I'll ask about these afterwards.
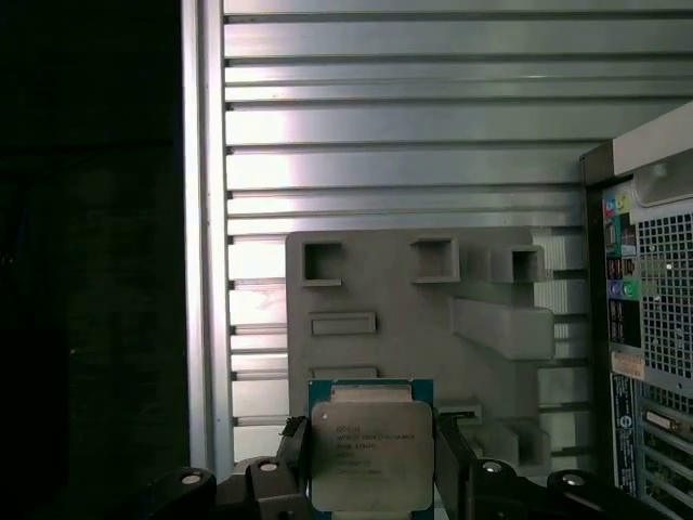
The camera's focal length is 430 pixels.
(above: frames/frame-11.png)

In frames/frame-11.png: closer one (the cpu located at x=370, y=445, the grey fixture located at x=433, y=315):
The cpu.
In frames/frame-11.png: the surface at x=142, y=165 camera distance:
1.21m.
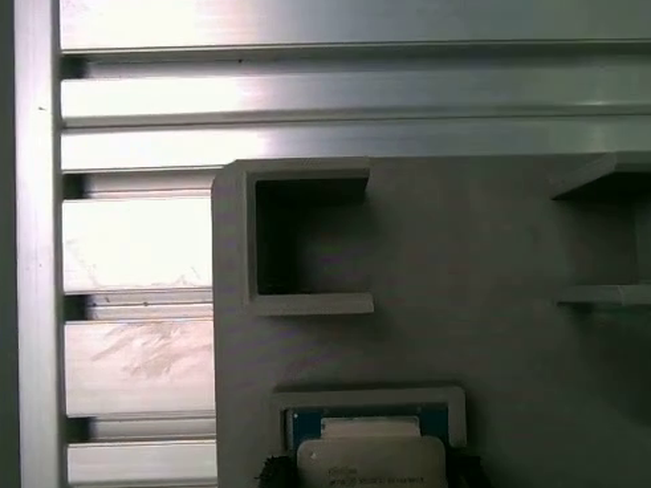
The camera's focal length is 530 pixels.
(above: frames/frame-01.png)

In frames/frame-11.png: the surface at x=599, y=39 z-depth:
0.39m.
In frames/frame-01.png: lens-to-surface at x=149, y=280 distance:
0.17m.
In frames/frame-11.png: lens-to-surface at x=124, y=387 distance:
1.19m.
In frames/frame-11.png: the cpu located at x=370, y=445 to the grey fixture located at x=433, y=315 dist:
0.24m.
